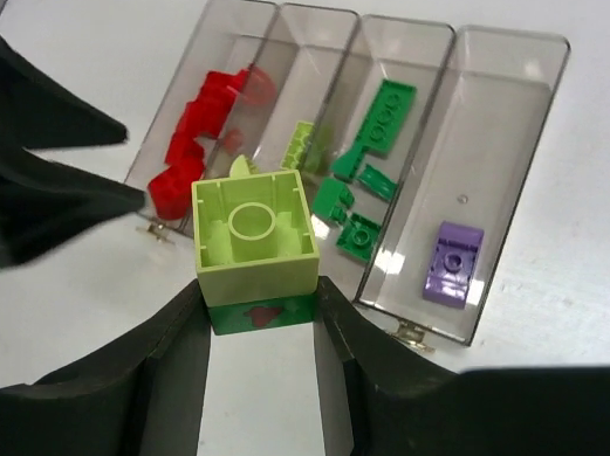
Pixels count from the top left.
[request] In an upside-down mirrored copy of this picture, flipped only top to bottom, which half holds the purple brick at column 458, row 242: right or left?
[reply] right
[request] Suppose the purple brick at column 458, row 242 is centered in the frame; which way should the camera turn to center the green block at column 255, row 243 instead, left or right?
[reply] left
